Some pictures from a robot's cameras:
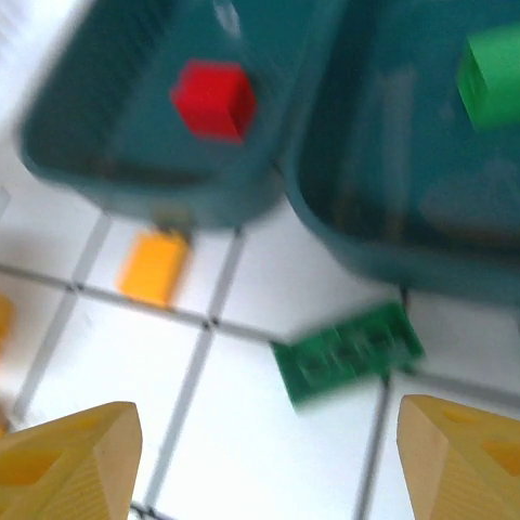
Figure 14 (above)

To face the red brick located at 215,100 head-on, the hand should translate 2.9 cm left and 4.6 cm up.
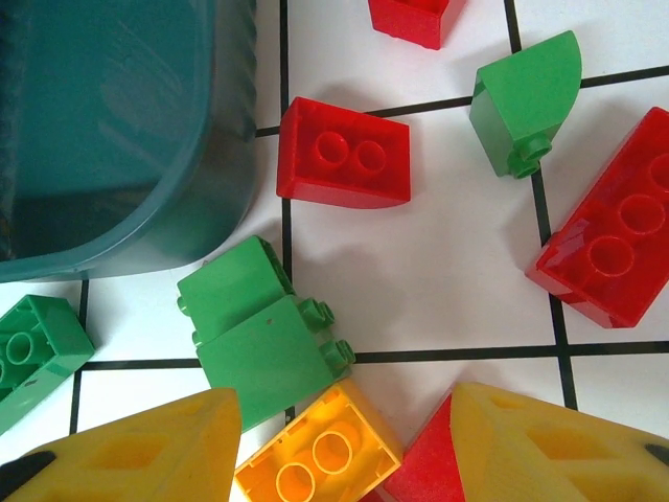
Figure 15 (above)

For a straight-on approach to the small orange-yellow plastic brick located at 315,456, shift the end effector 0.8 cm left and 3.8 cm down.
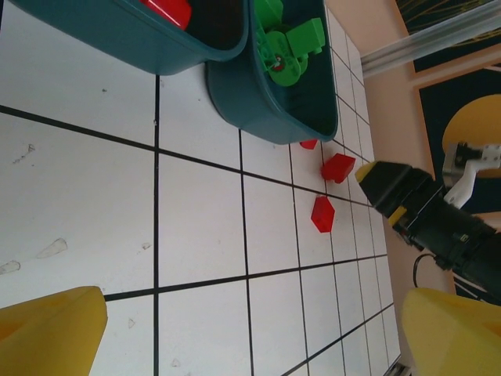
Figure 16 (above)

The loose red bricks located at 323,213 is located 33.2 cm from the end effector's fingertips.
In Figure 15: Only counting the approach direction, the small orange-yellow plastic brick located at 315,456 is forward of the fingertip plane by 1.7 cm.
